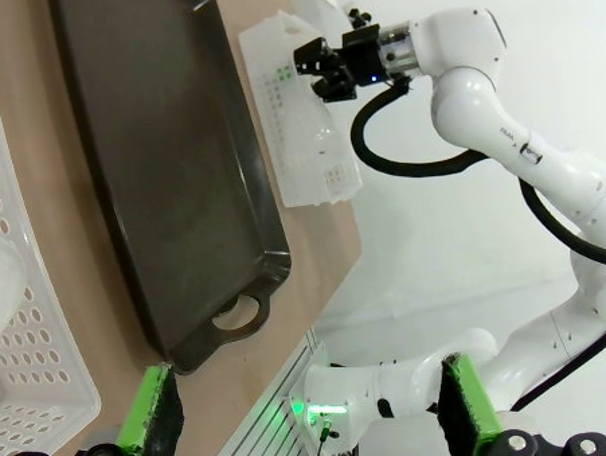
- distance from camera to the tray located at (160, 128) (mm)? Answer in JSON.
- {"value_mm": 452}
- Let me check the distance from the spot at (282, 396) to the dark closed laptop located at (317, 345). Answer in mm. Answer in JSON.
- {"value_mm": null}
- Quick one: depth of the spot at (492, 288) (mm)? Answer in JSON.
- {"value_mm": 1744}
- the depth at the spot at (587, 93) (mm)? Answer in JSON.
- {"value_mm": 1402}
